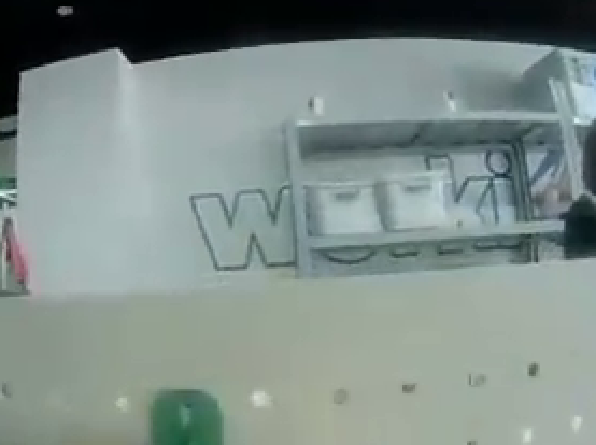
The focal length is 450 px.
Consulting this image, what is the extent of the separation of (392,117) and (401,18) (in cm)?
104.1

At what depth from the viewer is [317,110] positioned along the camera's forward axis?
216.0 centimetres

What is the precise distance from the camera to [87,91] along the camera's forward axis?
2567 millimetres

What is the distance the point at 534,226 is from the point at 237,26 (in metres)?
2.100

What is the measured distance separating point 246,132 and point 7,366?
8.835 ft

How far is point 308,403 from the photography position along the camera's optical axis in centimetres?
14.4

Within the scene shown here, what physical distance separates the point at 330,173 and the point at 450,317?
2.525 meters

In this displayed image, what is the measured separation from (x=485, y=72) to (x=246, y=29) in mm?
1615

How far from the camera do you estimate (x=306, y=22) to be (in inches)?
107.82

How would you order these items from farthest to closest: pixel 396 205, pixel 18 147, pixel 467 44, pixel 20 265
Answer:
pixel 467 44, pixel 18 147, pixel 20 265, pixel 396 205

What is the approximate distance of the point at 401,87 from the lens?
110.04 inches

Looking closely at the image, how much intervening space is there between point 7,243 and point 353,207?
1.951 metres

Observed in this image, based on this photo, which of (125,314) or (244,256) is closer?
(125,314)

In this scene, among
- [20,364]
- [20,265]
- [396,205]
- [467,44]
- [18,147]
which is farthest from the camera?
[467,44]

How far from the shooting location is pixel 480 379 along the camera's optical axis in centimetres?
14.7

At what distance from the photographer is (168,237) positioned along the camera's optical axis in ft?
8.776

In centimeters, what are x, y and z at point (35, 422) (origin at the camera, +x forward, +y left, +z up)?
(14.0, 9.7, -7.7)

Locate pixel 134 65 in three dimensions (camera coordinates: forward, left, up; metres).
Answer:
(2.851, 1.068, 1.101)

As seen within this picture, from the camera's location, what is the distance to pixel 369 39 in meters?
2.831

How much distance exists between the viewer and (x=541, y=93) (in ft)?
8.205

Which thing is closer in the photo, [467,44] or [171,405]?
[171,405]

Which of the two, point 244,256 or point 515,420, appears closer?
point 515,420

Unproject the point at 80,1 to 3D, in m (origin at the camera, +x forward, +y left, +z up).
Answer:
(2.210, 1.178, 1.332)
